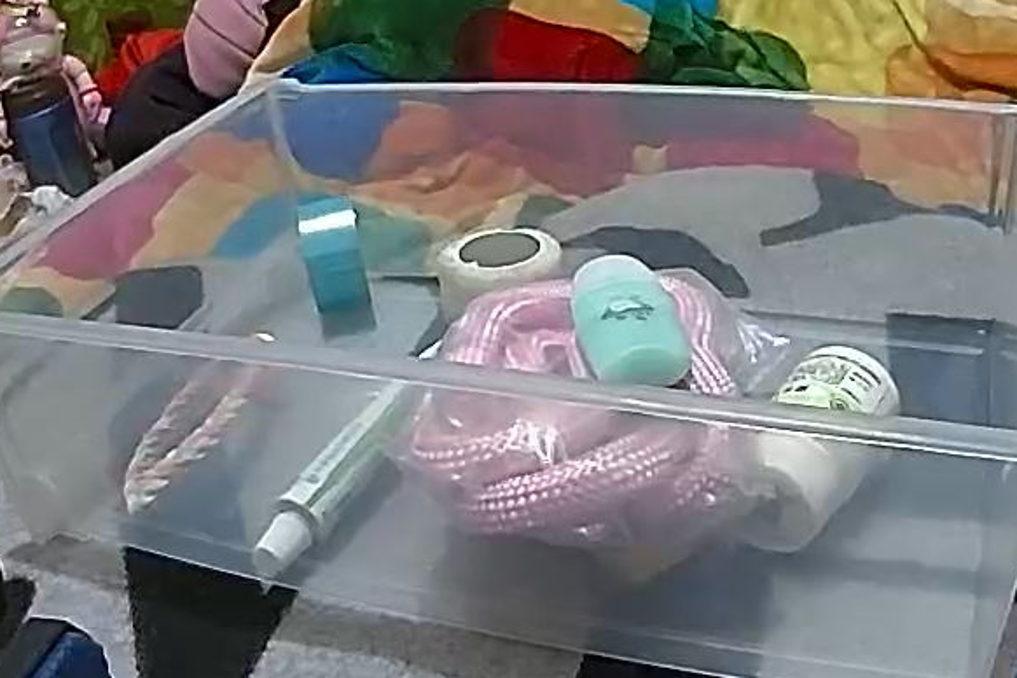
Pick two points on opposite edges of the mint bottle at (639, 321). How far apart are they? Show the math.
Real size ≈ 2.6 cm
Opposite edges: (572, 321), (682, 321)
Size in the image = 682 - 572 = 110 px
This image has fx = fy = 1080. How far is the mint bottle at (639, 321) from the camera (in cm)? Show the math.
Depth = focal length × real size / size in the image = 1080 × 2.6 / 110 = 25.5 cm
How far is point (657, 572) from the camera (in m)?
0.20
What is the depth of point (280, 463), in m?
0.22
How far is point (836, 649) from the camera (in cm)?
19.8
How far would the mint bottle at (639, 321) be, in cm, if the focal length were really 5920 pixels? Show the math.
Depth = focal length × real size / size in the image = 5920 × 2.6 / 110 = 139.9 cm
